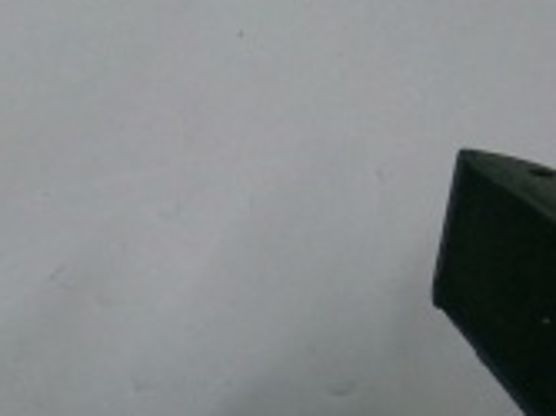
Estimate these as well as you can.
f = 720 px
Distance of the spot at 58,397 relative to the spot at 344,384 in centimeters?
5.3 cm
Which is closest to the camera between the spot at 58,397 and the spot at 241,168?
The spot at 58,397
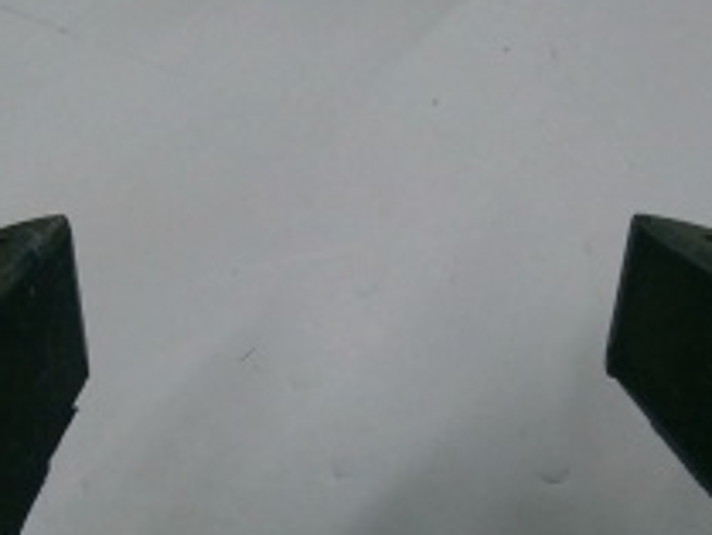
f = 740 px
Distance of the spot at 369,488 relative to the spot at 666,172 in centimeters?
8.6 cm
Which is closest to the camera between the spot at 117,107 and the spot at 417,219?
The spot at 417,219
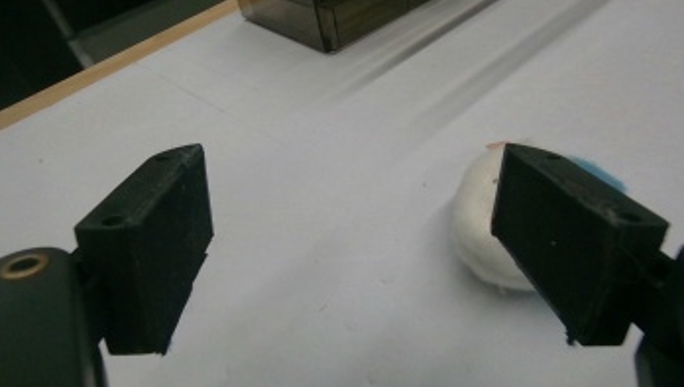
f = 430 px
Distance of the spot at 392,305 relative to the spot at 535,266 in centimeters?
7.5 cm
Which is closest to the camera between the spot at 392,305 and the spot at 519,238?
The spot at 519,238
